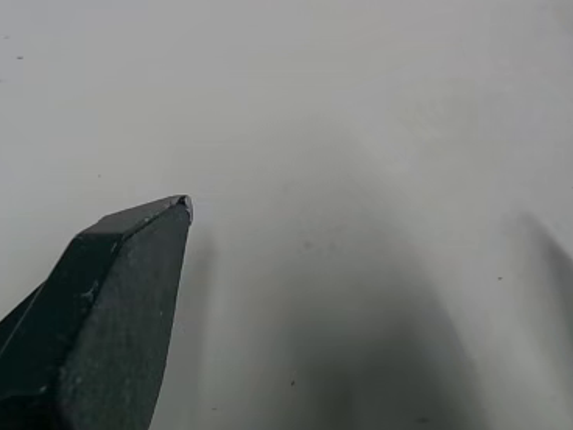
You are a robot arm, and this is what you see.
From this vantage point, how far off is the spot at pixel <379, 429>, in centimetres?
10.2 centimetres.
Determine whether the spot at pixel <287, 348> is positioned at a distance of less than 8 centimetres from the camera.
no
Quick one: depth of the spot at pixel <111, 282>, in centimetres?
Approximately 7.2 centimetres.
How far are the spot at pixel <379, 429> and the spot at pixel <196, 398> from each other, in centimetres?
Just about 3.1 centimetres.
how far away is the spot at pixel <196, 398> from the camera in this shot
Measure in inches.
Estimated at 4.2 inches.
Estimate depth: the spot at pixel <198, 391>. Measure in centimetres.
10.7 centimetres from the camera.
